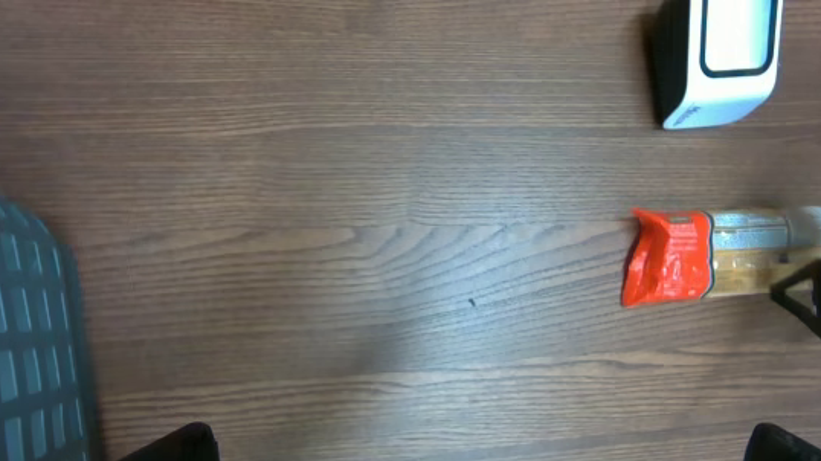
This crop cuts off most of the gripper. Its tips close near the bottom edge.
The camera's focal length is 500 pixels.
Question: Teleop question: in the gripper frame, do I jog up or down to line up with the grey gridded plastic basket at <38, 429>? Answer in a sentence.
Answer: To aim directly at the grey gridded plastic basket at <38, 429>, the end effector must shift, in its own frame, down.

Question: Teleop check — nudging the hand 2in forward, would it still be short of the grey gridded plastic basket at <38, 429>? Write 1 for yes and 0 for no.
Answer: 1

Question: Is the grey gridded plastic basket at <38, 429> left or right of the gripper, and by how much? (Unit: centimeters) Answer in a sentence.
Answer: I need to move sideways to line up with the grey gridded plastic basket at <38, 429>, and the move is 24.9cm to the left.

